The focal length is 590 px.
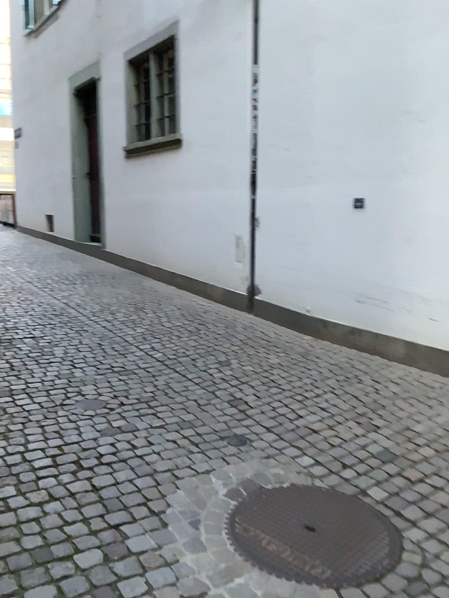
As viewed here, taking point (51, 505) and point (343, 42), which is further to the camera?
point (343, 42)

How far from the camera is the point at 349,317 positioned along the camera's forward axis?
4.88 m

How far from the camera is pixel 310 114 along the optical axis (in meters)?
4.96

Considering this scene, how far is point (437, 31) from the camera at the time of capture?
4001 millimetres

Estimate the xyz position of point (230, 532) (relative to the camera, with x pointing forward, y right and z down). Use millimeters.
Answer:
(2411, 24, 961)

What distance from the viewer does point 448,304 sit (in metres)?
4.12

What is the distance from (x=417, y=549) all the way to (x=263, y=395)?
1692 mm

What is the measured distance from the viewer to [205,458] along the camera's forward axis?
3041mm

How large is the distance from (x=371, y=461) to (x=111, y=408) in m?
1.56

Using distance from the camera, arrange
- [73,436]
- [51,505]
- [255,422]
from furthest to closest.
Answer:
[255,422] > [73,436] > [51,505]

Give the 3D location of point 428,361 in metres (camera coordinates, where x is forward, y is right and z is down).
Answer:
(4.28, 1.50, 0.46)

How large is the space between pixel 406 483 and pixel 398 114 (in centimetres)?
274

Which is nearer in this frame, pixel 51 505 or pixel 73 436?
pixel 51 505

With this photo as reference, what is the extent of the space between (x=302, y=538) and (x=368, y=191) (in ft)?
9.78

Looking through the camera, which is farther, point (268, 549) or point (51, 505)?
point (51, 505)

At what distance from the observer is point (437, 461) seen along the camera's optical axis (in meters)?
3.03

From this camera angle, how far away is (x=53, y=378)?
4.08 m

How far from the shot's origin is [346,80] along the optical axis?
465 cm

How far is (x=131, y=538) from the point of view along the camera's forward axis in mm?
2327

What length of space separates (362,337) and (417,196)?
1.22m

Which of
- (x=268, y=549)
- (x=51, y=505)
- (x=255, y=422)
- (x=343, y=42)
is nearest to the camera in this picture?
(x=268, y=549)

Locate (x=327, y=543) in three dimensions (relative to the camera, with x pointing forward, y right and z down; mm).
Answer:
(2369, 414, 991)

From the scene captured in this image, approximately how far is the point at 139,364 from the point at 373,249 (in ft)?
6.70
